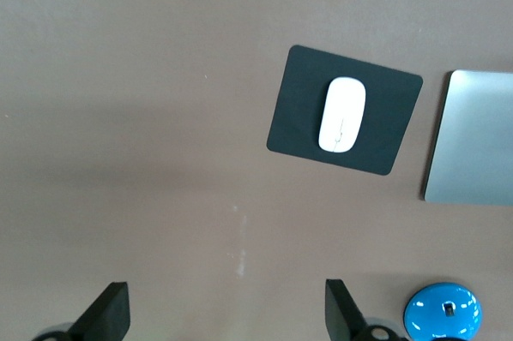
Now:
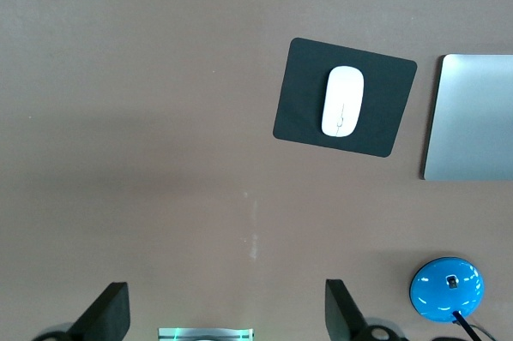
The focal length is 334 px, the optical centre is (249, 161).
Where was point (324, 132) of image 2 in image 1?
[321, 146]
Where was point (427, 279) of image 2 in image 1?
[422, 304]
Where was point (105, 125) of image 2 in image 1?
[88, 128]
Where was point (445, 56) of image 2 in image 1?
[453, 72]
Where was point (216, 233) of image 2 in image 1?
[202, 247]
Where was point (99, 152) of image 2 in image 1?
[81, 156]
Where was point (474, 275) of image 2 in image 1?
[472, 301]
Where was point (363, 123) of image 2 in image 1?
[362, 139]
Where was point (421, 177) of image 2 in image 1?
[422, 198]
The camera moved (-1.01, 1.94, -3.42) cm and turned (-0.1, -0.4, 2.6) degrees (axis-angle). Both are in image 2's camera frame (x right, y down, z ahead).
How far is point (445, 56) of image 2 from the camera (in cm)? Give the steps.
In image 1: (453, 72)
Lens distortion: small
With the camera's turn undone = (453, 72) rotated by (0.1, 0.4, -2.6) degrees = (452, 62)
Parallax in x = 452 - 445 = 7 px, too small to triangulate
Estimated depth ≈ 52.1 cm
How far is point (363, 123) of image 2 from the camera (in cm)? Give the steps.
In image 1: (362, 139)
Lens distortion: small
With the camera's turn undone = (362, 139) rotated by (0.1, 0.4, -2.6) degrees = (363, 133)
Parallax in y = 133 - 123 = 10 px
Pixels from centre = 133 - 161 = -28 px
Depth = (focal length · move down - pixels from centre · move ahead) / parallax = (334 · 1.94 - (-28) · (-3.42)) / 10 = (647.96 - 95.76) / 10 = 552.2 / 10 = 55.2 cm
